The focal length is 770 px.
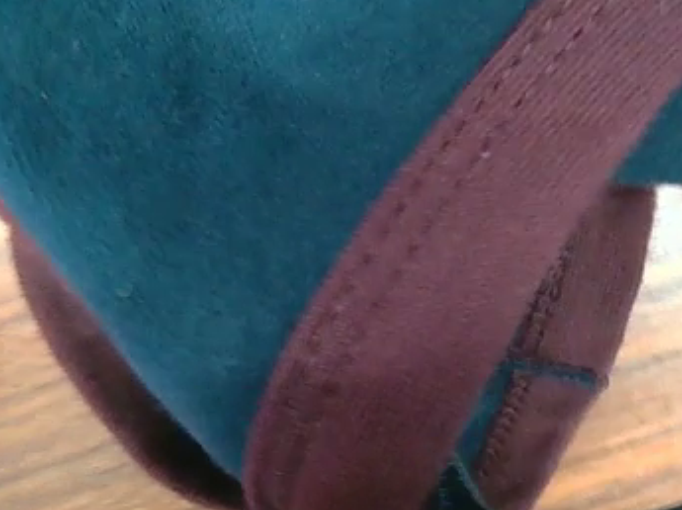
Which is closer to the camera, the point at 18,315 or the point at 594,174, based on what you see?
the point at 594,174

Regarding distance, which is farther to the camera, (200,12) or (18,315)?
(18,315)

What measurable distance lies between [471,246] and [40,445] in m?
0.101

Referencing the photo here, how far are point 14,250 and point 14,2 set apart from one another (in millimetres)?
43

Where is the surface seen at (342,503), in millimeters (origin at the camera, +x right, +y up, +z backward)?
(0, -36, -108)

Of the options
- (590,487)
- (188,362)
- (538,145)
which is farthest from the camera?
(590,487)

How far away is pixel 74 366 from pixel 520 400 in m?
0.080

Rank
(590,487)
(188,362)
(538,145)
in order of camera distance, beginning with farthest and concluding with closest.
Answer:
(590,487)
(188,362)
(538,145)

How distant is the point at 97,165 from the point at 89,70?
0.014 meters

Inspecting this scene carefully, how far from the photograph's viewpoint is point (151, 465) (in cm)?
14.2

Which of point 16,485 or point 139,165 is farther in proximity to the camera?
point 16,485

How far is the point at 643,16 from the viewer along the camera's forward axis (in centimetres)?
10.6

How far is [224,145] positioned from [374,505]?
6.1 cm

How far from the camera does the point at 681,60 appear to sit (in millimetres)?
108

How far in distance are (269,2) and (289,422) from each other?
63mm

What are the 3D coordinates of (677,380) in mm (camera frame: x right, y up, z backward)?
(67, -25, -145)

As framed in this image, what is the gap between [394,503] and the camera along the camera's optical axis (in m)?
0.108

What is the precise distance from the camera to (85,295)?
12.9 cm

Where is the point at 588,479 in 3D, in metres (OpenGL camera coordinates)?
(0.051, -0.047, -0.152)

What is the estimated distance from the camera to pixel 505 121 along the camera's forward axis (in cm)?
10.7

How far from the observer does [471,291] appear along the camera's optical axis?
10.8 centimetres

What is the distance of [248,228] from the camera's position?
127 mm

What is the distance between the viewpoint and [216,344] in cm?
12.7
